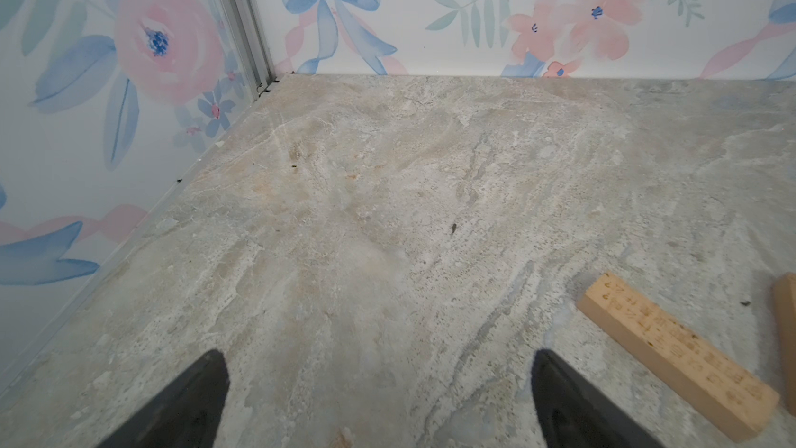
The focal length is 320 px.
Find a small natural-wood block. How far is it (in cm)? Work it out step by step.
Pixel: (705, 377)
Edge pixels: (661, 379), (694, 333)
Size in pixels = sqrt((694 - 661)**2 + (379 - 333)**2) = 57 px
Real size ~ 2.7 cm
Depth = focal length * real size / size in pixels = 320 * 2.7 / 57 = 15.2 cm
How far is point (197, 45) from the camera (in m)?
0.386
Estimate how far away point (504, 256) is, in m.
0.213
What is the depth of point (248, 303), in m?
0.205
